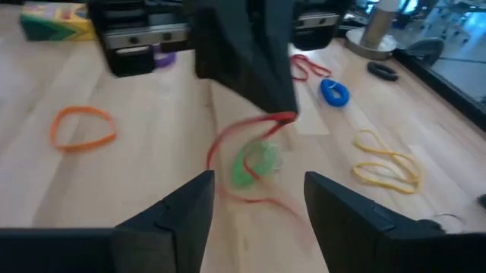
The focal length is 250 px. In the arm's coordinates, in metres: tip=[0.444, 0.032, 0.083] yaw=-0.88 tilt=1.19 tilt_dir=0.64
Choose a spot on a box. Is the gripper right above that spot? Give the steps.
Box: pixel (53, 21)
Where the gripper would land: (237, 263)
Gap right in the picture ≈ -0.263 m
Gap up in the picture ≈ 0.281 m
Picture right, in the arm's axes = (cos(yaw), sin(yaw)) = (cos(-0.88), sin(-0.88)) = (0.637, -0.771)
Picture up, in the arm's axes = (-sin(yaw), cos(yaw)) = (0.771, 0.637)
Move = gap right × picture right + gap up × picture up = -0.263 × (0.637, -0.771) + 0.281 × (0.771, 0.637) = (0.049, 0.382) m
New position = tip + move = (0.444, 0.032) + (0.049, 0.382) = (0.493, 0.414) m
Distance to move = √(0.049² + 0.382²) = 0.385 m
Lined up (within 0.02 m)? 0.385 ≥ 0.02, so no
